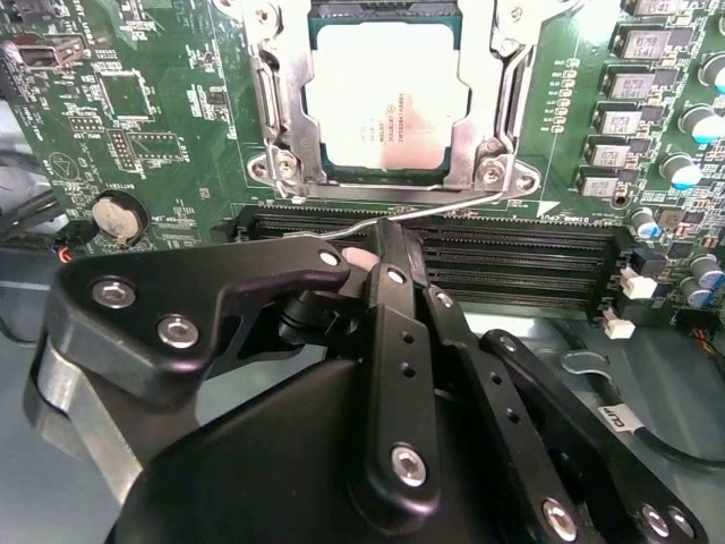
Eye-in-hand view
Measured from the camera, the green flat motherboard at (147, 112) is 16.0 cm away.
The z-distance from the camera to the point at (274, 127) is 14.9 cm.
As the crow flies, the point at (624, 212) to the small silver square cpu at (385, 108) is 9.1 cm.
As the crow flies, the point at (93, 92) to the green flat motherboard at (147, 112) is 2.0 cm.
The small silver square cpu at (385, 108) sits 13.7 cm from the camera.
